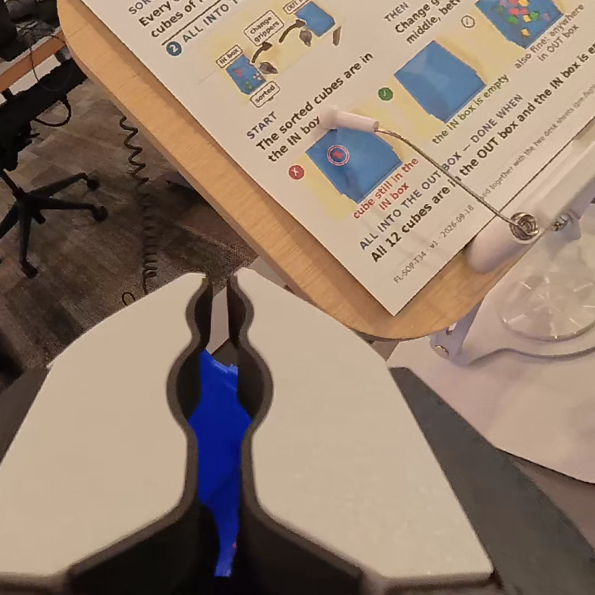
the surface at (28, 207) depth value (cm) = 235.8
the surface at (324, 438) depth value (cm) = 8.1
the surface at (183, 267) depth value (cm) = 192.1
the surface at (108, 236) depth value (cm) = 228.1
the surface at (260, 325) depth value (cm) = 10.5
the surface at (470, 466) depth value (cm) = 7.9
